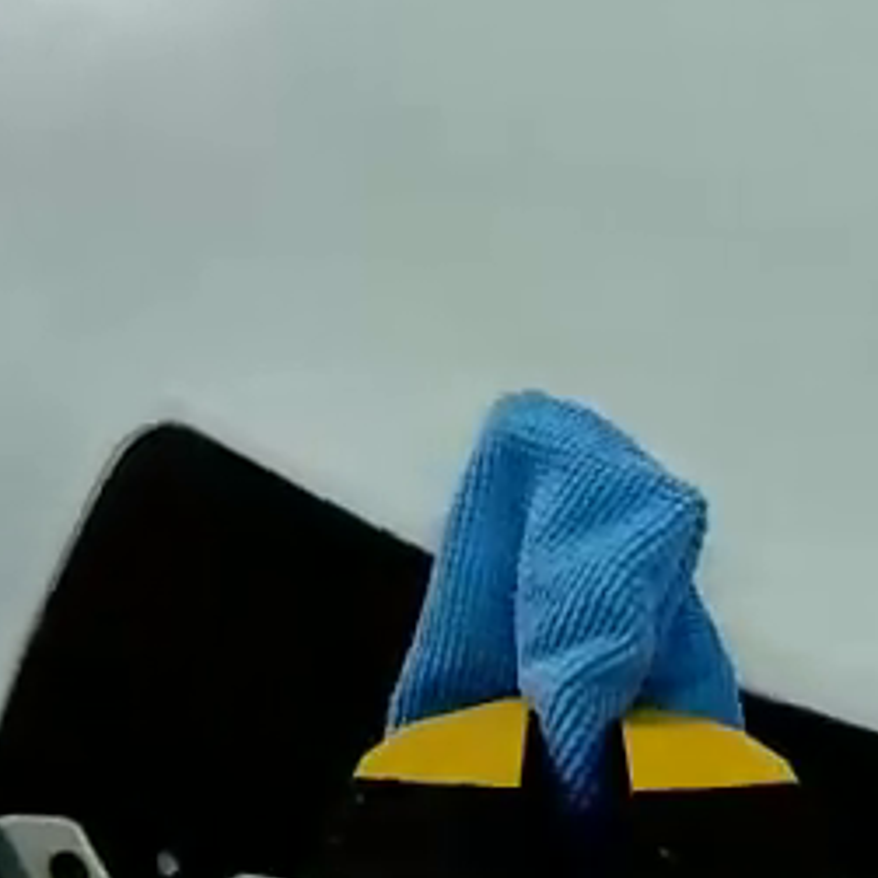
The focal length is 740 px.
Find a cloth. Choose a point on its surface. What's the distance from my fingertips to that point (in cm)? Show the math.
Where the fingertips would meet: pixel (593, 678), depth ≈ 12.8 cm
Cloth: pixel (557, 603), depth ≈ 9.8 cm
Ahead = object depth - fingertip depth = 9.8 - 12.8 = -3.0 cm
Right of the fingertips ≈ -0.8 cm
Down from the fingertips ≈ -2.4 cm
Distance = √(ahead² + right² + down²) = √((-3.0)² + (-0.8)² + (-2.4)²) = 3.9 cm
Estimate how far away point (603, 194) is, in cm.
17.6
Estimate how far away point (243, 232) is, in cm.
18.1
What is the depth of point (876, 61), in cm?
19.0
